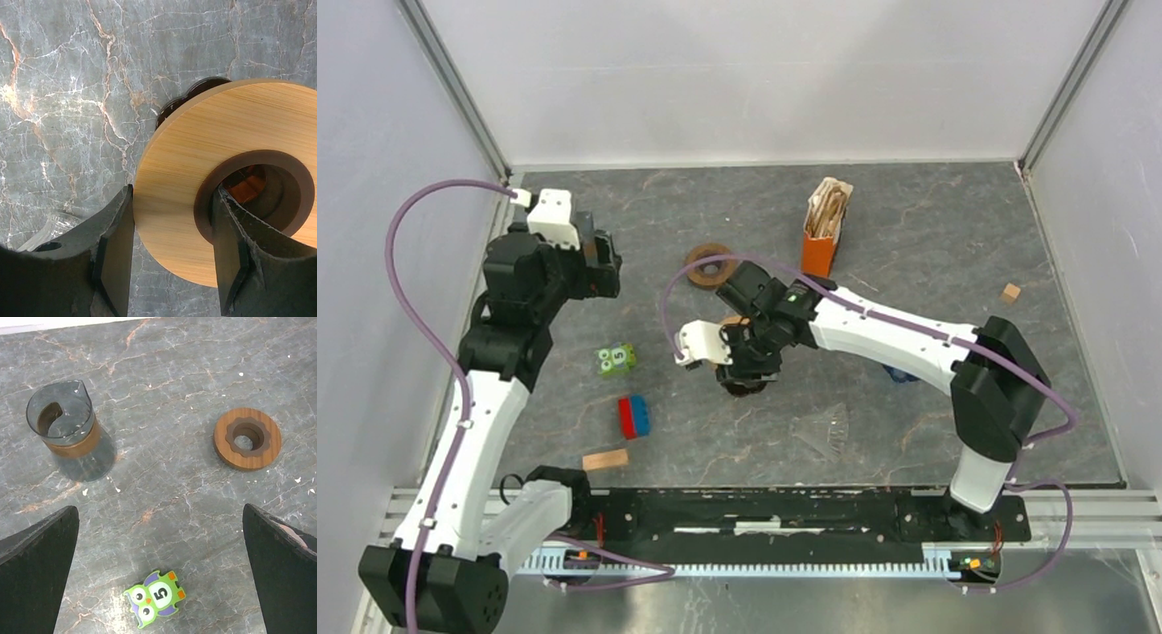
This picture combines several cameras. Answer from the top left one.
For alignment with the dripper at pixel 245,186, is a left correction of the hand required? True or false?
False.
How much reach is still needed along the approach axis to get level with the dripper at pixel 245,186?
Roughly 0.9 cm ahead of the tips.
